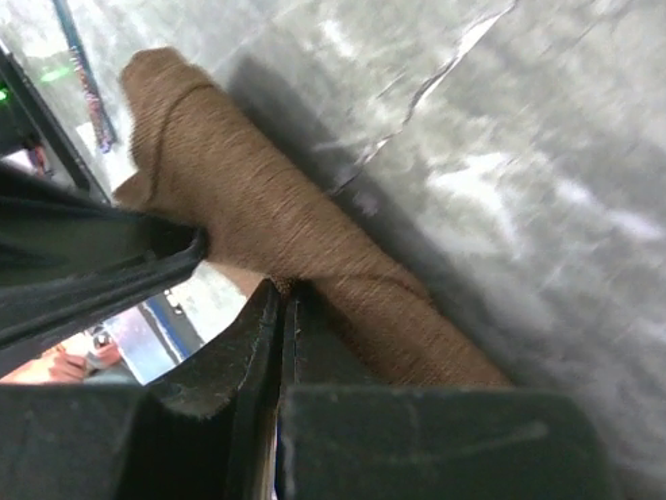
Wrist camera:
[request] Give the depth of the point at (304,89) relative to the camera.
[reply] about 13.5 centimetres
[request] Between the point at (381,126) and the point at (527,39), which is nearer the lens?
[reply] the point at (527,39)
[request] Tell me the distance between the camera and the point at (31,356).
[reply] about 12.0 centimetres
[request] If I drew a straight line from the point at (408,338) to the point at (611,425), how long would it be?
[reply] about 4.5 centimetres
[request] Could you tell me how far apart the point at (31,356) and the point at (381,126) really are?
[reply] about 9.7 centimetres
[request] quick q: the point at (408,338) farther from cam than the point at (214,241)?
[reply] no
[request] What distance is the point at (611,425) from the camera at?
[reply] about 11.6 centimetres
